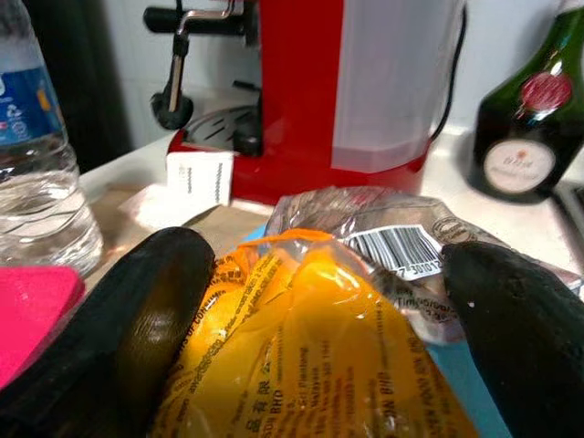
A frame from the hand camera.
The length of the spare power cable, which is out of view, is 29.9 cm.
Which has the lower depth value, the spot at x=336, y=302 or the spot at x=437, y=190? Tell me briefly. the spot at x=336, y=302
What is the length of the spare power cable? 29.9 cm
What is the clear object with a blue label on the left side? A plastic water bottle
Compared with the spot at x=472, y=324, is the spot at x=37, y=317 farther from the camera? yes
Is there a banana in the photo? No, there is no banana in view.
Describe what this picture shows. Two dark gripper fingers reach around an orange-yellow plastic packet on a cluttered surface, with another packet, a clear bottle, a dark green bottle and a red appliance behind it.
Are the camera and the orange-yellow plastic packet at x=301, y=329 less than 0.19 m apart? yes
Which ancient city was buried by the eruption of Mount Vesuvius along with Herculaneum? Pompeii was buried by the eruption in AD 79.
